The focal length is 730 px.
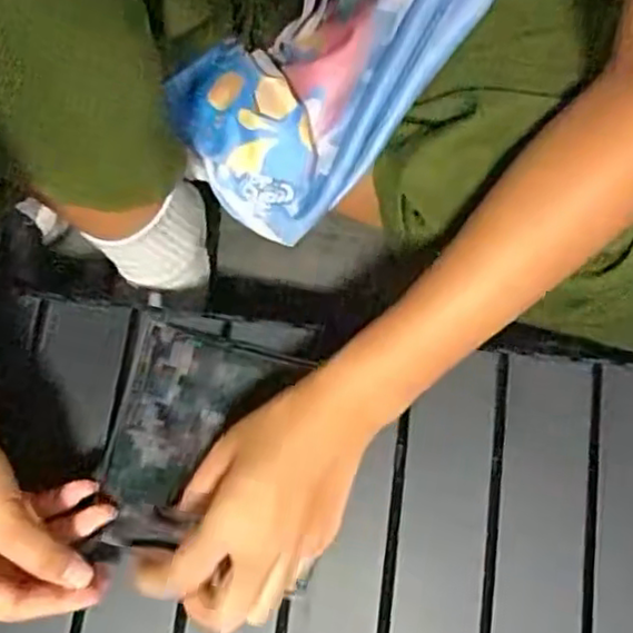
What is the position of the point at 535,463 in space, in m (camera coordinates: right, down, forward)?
(0.139, 0.092, 0.466)

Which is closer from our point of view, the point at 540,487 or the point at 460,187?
the point at 460,187

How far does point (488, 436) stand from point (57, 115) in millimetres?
304

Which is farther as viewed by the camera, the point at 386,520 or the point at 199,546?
the point at 386,520

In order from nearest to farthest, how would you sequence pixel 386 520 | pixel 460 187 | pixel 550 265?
pixel 550 265, pixel 460 187, pixel 386 520

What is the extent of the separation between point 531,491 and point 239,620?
0.20 meters

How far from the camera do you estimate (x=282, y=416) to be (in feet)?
1.23

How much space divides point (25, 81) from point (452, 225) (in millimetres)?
237

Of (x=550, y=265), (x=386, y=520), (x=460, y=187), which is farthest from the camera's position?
(x=386, y=520)

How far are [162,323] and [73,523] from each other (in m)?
0.12

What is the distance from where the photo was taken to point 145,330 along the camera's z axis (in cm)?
46.3

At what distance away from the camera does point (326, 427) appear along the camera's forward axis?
37.0cm

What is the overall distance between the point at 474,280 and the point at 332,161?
0.16 m

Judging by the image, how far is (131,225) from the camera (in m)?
0.44

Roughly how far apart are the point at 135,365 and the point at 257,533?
0.15 meters

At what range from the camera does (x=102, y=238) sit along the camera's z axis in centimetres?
44.8

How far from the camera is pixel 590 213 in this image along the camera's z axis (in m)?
0.34

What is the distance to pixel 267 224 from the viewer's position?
0.52 metres

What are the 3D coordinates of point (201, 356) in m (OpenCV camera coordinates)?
(-0.069, 0.024, 0.452)

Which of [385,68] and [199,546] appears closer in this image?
[199,546]

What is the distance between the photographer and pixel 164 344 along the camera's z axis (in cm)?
45.7

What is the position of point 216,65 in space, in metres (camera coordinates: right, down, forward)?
(-0.069, -0.174, 0.496)

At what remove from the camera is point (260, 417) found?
0.38 meters
